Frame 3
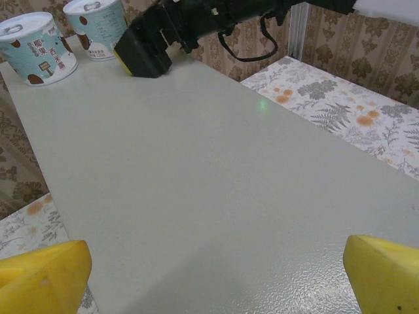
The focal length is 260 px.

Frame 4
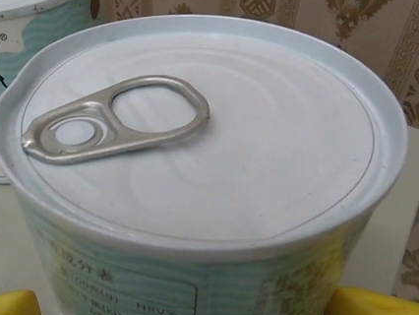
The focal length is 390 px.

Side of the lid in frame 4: right.
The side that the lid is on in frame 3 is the left.
